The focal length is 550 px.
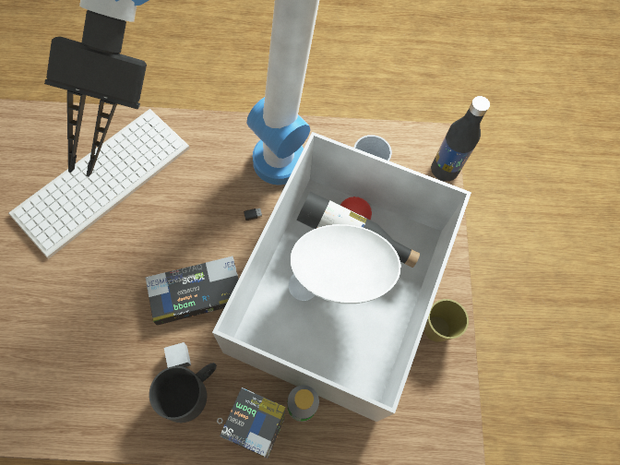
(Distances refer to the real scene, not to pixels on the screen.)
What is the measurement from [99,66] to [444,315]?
720 mm

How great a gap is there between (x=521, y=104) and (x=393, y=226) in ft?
5.06

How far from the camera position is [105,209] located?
1095 mm

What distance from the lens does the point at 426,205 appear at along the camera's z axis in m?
1.06

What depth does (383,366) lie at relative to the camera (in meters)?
1.01

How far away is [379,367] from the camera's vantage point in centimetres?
101.1

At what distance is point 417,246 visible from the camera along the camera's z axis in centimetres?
110.7

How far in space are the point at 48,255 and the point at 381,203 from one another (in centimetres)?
65.8

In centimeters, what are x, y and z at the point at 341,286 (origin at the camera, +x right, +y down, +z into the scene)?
(5.4, 9.1, 93.1)

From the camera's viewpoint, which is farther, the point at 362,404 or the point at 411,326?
the point at 411,326

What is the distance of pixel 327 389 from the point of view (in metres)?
0.88

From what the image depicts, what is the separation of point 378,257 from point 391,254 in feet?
0.09

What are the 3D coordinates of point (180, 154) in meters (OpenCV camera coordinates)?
(-0.273, -0.164, 1.160)

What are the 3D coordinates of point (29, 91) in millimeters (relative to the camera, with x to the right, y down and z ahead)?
(-1169, -587, 2288)

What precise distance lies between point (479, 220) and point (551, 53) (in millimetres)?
922

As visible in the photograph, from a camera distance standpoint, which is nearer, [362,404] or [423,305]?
[362,404]

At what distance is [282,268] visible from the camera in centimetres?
107.6

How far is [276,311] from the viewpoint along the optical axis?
104.3 cm

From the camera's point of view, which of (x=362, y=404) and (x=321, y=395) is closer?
(x=362, y=404)

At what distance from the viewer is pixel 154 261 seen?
107.2cm

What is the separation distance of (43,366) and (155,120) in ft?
1.77
